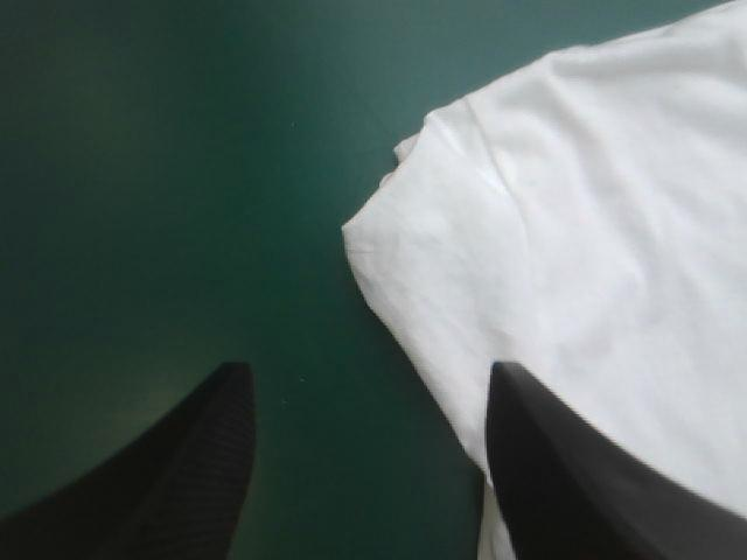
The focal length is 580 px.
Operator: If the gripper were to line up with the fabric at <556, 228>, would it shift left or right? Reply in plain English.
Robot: The side of the gripper that the fabric at <556, 228> is on is the right.
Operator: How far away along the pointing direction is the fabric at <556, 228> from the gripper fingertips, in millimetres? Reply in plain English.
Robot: The forward distance from the fingertips along the gripper's axis to the fabric at <556, 228> is 163 millimetres.
